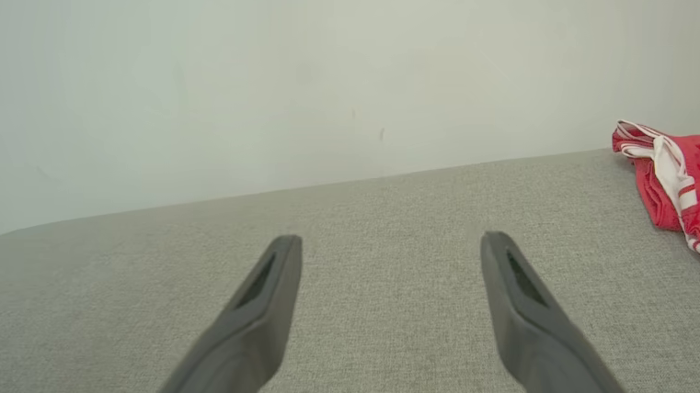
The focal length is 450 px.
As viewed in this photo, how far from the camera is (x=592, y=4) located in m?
0.523

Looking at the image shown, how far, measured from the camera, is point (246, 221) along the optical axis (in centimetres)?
45.2

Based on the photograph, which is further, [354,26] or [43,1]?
[43,1]

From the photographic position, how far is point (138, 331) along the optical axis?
326 mm

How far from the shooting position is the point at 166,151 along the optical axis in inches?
29.13

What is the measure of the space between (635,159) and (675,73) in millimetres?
252

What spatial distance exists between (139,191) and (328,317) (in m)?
0.601

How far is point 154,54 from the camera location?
2.221 ft

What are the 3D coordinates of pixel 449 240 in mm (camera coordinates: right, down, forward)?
(75, 32, 333)

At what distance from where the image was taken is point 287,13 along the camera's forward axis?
0.611m

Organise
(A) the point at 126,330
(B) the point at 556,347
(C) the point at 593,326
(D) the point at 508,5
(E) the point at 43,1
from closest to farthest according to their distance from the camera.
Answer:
(B) the point at 556,347, (C) the point at 593,326, (A) the point at 126,330, (D) the point at 508,5, (E) the point at 43,1

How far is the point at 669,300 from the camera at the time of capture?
0.228 meters

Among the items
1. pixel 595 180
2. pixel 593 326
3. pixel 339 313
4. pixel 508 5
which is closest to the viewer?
pixel 593 326

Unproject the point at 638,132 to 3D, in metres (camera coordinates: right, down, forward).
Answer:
(0.256, -0.059, 0.376)

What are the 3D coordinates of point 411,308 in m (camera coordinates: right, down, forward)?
(0.038, 0.069, 0.275)

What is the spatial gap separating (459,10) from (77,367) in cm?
53.0

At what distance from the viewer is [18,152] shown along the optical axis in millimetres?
805

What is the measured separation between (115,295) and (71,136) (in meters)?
0.492

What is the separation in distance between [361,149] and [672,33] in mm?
424

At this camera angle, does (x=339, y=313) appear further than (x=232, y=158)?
No

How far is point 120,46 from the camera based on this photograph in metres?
0.683

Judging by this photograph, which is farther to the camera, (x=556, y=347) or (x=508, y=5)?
(x=508, y=5)

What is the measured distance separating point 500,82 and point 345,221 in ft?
1.058
